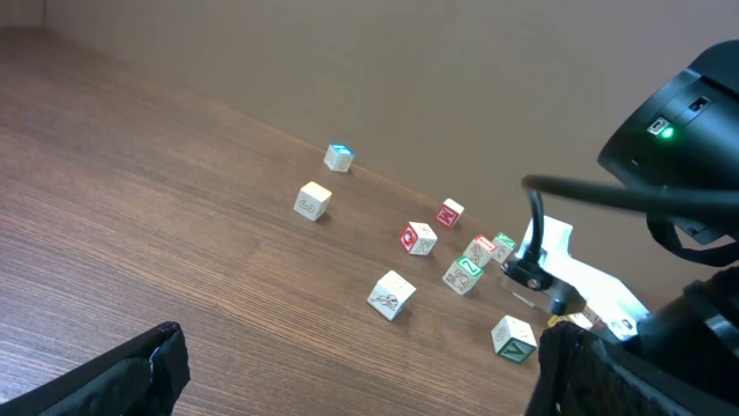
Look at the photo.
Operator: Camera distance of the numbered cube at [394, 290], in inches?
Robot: 13.7 in
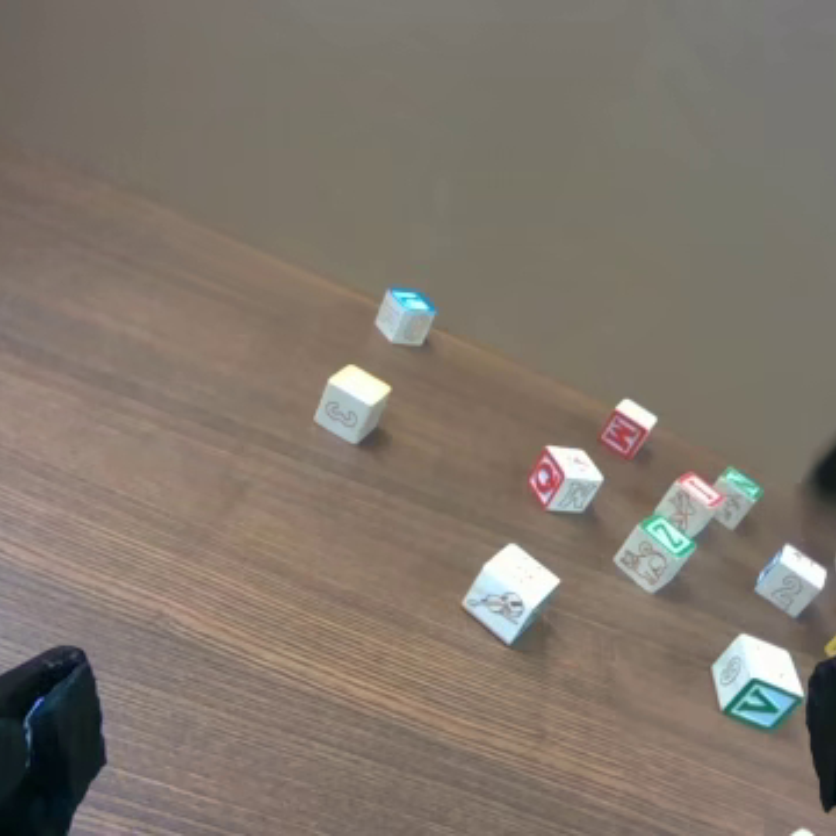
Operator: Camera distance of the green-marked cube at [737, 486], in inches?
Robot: 21.3 in
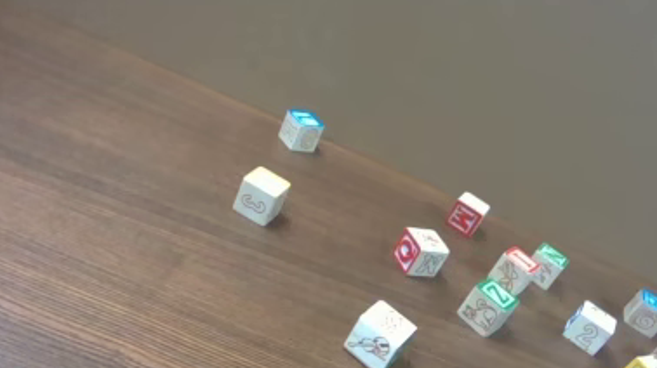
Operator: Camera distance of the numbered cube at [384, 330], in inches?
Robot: 13.6 in
